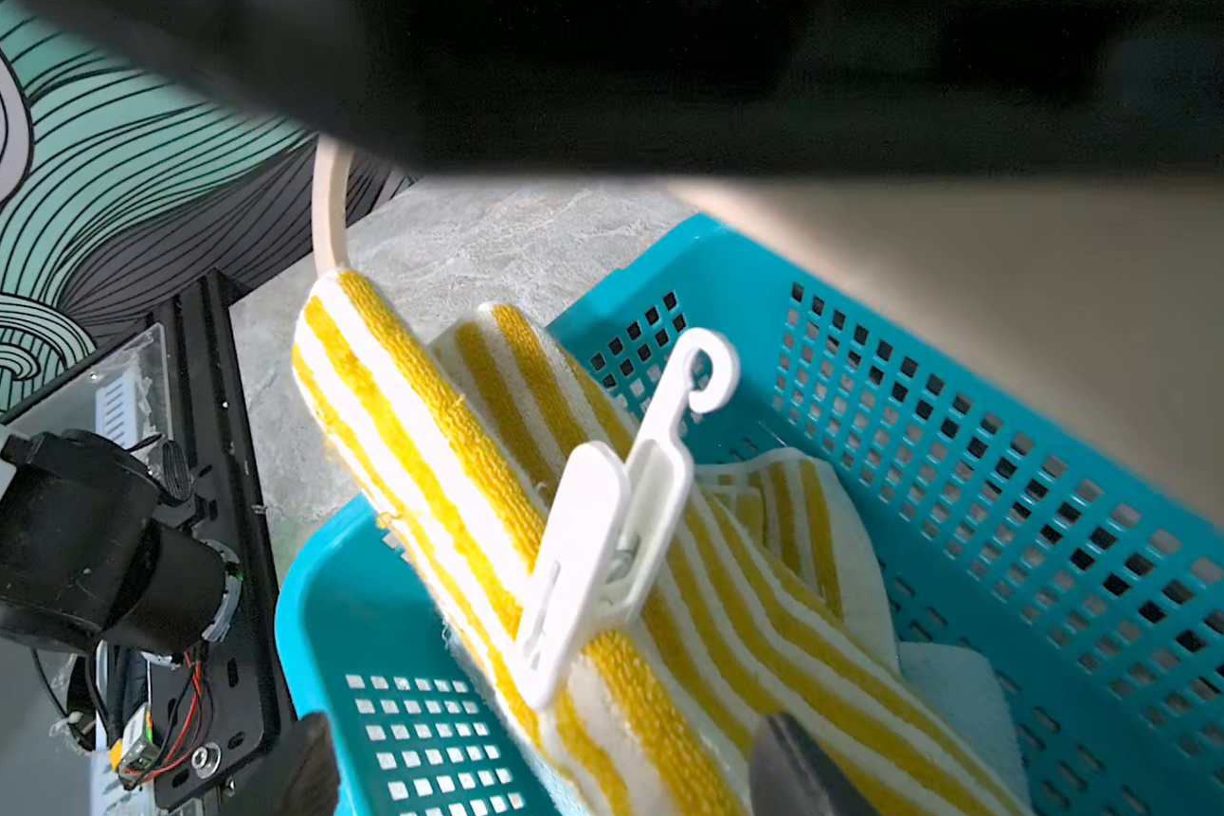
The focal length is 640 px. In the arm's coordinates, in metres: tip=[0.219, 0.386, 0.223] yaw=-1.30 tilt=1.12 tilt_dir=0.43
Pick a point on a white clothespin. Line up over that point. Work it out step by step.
White clothespin: at (609, 537)
Where the gripper would land: (589, 781)
Error right in the image ≈ 0.013 m
Error up in the image ≈ 0.029 m
Image right, in the arm's axes = (cos(yaw), sin(yaw)) = (cos(-1.30), sin(-1.30)) = (0.267, -0.964)
Image up, in the arm's axes = (-sin(yaw), cos(yaw)) = (0.964, 0.267)
Move = error right × image right + error up × image up = 0.013 × (0.267, -0.964) + 0.029 × (0.964, 0.267) = (0.031, -0.005) m
New position = tip + move = (0.219, 0.386) + (0.031, -0.005) = (0.250, 0.381) m
Length of the move = √(0.031² + (-0.005)²) = 0.031 m
Lined up already (within 0.02 m)? 0.031 ≥ 0.02, so no
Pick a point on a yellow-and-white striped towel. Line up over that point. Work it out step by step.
Yellow-and-white striped towel: at (413, 437)
Where the gripper would land: (589, 781)
Error right in the image ≈ -0.036 m
Error up in the image ≈ 0.066 m
Image right, in the arm's axes = (cos(yaw), sin(yaw)) = (cos(-1.30), sin(-1.30)) = (0.267, -0.964)
Image up, in the arm's axes = (-sin(yaw), cos(yaw)) = (0.964, 0.267)
Move = error right × image right + error up × image up = -0.036 × (0.267, -0.964) + 0.066 × (0.964, 0.267) = (0.054, 0.052) m
New position = tip + move = (0.219, 0.386) + (0.054, 0.052) = (0.273, 0.438) m
Length of the move = √(0.054² + 0.052²) = 0.075 m
Lined up already (within 0.02 m)? 0.075 ≥ 0.02, so no
